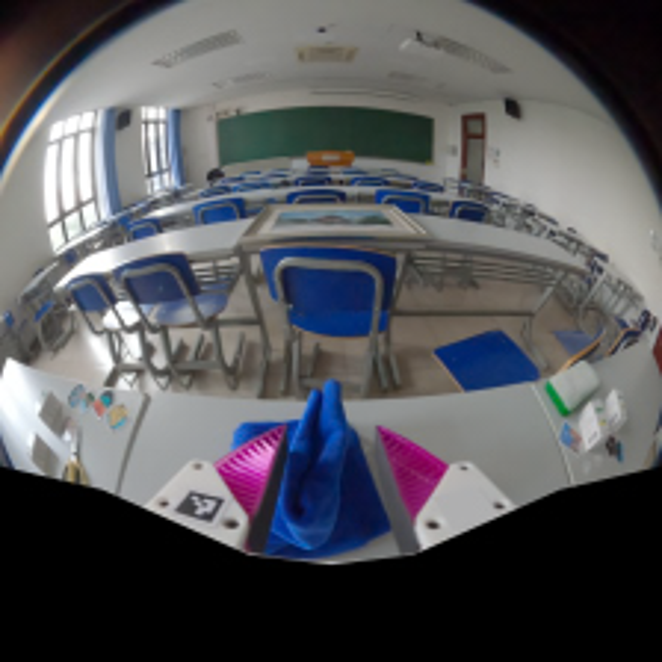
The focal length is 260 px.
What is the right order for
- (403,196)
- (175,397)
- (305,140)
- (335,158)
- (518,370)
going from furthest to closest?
1. (305,140)
2. (335,158)
3. (403,196)
4. (518,370)
5. (175,397)

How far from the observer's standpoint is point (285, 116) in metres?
4.490

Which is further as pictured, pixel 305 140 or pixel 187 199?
pixel 305 140

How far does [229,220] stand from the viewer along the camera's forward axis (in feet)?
5.133

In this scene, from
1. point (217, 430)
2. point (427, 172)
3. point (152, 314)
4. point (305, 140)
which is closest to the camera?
point (217, 430)

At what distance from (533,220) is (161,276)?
15.380 feet

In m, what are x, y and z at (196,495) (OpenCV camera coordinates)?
(-0.050, 0.062, 0.071)

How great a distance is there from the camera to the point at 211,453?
261 mm

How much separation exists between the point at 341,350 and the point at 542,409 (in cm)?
124.1

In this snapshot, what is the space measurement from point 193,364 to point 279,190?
4.476ft

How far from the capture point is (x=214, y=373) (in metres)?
1.383

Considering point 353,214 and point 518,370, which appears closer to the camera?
point 518,370

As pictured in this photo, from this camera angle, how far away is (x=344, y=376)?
52.76 inches

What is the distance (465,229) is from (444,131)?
263.51 inches

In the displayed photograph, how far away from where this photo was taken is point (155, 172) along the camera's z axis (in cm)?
399.6

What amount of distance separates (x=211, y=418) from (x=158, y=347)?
5.423 ft

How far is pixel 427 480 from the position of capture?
0.092 meters

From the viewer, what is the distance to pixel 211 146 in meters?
4.656

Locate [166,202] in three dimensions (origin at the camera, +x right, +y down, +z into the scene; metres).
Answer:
(-2.879, -2.235, 3.414)

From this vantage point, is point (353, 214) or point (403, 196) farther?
point (403, 196)

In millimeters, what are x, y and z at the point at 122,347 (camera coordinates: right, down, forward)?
(-1656, 136, 1537)

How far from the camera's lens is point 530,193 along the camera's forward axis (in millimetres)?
3064

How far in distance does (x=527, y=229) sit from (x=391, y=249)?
13.969ft
